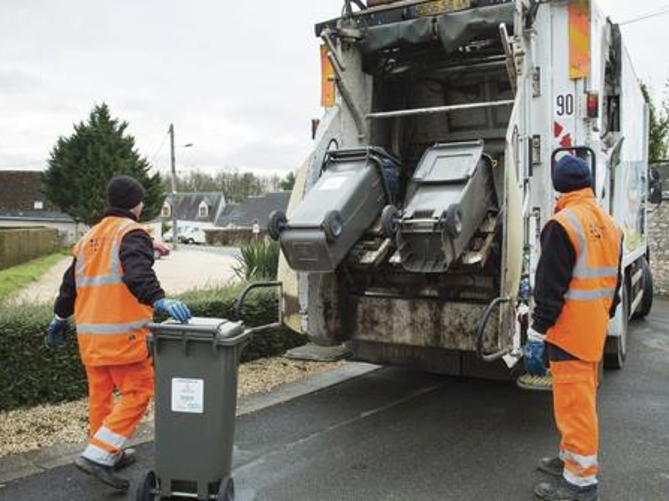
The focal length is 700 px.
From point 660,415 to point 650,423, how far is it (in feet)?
0.92

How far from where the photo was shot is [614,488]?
11.8 ft

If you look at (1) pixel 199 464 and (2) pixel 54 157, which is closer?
(1) pixel 199 464

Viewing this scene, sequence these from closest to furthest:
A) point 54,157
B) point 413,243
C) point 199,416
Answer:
point 199,416 → point 413,243 → point 54,157

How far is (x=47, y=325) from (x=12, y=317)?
23 centimetres

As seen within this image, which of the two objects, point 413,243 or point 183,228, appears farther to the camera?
point 183,228

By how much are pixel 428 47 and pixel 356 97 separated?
679 millimetres

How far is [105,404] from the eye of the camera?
3.64 m

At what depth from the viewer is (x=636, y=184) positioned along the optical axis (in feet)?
23.6

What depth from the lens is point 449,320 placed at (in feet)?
14.9

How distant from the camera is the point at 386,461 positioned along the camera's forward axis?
3980mm

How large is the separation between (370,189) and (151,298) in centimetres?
175

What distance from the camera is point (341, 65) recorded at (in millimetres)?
5363

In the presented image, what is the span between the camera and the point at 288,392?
5.50 metres

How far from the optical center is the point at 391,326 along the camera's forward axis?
4.75 m

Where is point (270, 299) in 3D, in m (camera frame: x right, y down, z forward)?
(-0.60, 0.46, 6.62)

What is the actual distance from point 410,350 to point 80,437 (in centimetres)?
226

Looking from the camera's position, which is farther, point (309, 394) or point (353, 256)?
point (309, 394)

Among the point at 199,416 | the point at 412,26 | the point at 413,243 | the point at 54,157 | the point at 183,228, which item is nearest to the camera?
the point at 199,416

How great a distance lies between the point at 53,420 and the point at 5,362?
49cm

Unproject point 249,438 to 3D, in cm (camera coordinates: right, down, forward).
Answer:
(-53, 117, 438)

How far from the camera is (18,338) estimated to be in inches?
181

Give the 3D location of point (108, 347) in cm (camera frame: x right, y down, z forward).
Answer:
(-111, 48, 346)
